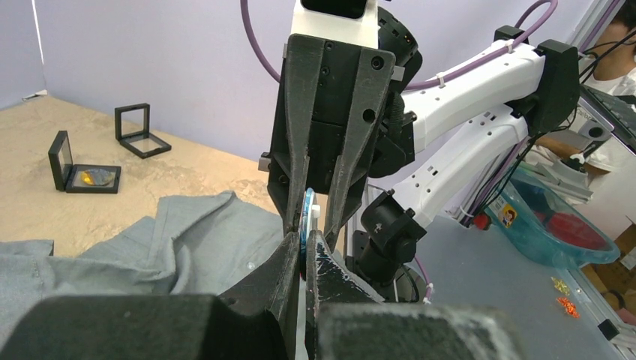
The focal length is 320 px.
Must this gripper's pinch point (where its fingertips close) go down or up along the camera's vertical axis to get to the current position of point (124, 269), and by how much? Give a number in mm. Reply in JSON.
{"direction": "down", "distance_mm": 62}

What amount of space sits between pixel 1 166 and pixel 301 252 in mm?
627

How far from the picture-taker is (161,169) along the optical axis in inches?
24.33

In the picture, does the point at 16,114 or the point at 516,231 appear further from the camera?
the point at 516,231

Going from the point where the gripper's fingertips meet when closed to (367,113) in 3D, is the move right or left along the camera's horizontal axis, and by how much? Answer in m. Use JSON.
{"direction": "right", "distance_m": 0.034}

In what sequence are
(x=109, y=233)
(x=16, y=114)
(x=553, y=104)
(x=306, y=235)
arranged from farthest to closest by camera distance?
(x=16, y=114) → (x=109, y=233) → (x=553, y=104) → (x=306, y=235)

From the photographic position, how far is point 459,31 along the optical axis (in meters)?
0.589

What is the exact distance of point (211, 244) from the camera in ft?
1.622

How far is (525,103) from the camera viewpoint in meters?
0.398

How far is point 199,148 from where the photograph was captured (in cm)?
72.0

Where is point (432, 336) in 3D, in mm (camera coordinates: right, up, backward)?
(11, -15, -32)

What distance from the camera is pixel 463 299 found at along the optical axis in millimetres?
566

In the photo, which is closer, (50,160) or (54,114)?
(50,160)

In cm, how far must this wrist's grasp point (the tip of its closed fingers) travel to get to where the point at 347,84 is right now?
9.9

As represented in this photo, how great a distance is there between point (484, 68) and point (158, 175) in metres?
0.557

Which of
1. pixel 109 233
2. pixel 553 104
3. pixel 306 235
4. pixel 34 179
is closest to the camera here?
pixel 306 235

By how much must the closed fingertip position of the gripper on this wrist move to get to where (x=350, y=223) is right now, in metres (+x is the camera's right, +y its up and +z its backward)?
(0.064, -0.056, -0.506)

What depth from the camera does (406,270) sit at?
0.545 metres

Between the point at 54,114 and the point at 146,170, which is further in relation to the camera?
the point at 54,114

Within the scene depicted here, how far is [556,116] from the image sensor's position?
1.322ft

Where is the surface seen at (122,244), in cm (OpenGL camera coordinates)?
(-28.0, -8.5, -44.7)

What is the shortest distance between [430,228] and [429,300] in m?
0.217

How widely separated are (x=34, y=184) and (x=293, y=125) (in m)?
0.532

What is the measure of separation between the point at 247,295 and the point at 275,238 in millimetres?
480

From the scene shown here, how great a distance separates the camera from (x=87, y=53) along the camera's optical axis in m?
0.686

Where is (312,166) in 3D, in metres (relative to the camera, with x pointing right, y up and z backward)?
(-0.007, 0.011, -0.219)

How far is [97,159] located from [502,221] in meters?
0.885
